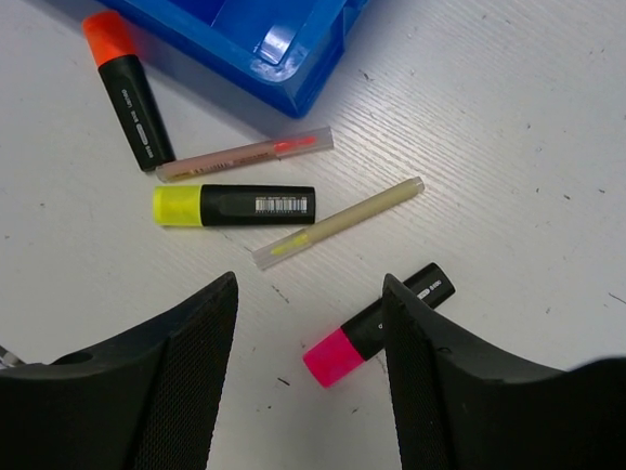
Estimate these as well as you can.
Distance of the point at (277, 465) relative to the orange marker at pixel (132, 90)? Reply in plain English.
Answer: Estimated: 26.8 centimeters.
How far does the yellow marker at pixel (234, 204) lie from the point of view of this shot? Reply in plain English.
Answer: Estimated at 27.1 centimeters.
Does the pink marker at pixel (364, 333) lie beyond 60 centimeters of the camera? (Y/N)
Answer: N
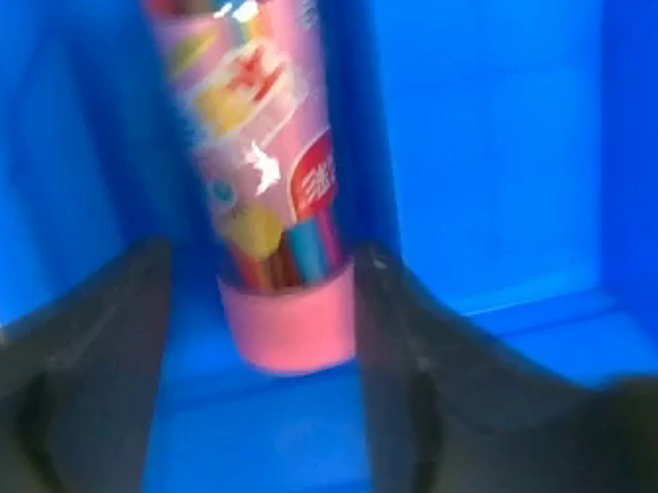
Distance of the pink tube at pixel (242, 124) relative to the point at (470, 378)? Reply in plain English.
Answer: Estimated: 12.0 centimeters.
How far does the pink tube at pixel (242, 124) lie from the point of view of this shot? Reply in plain English.
Answer: Estimated at 18.9 centimeters.
Does the point at (183, 313) lie beyond 63 centimeters of the camera? (Y/N)
Answer: N
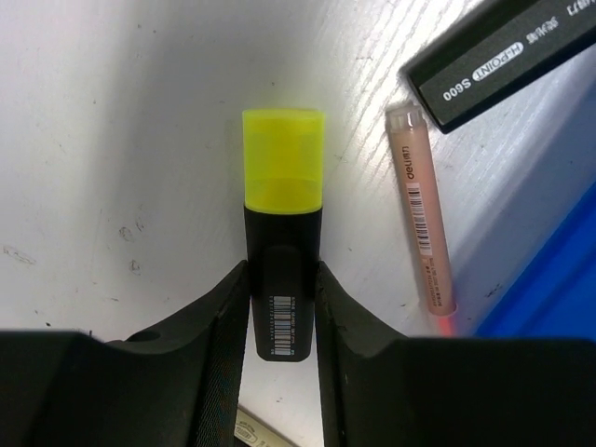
Distance of the point at (526, 290) relative to the table at pixel (112, 140)? Reply in plain English.
Answer: Estimated: 16.3 centimeters.
How far does the thin pale stick at pixel (423, 214) lie from the point of view of this shot? Reply in plain English.
Answer: Estimated at 12.5 centimeters.
Does the point at (14, 93) lie beyond 20 centimeters of the camera? (Y/N)
Answer: N
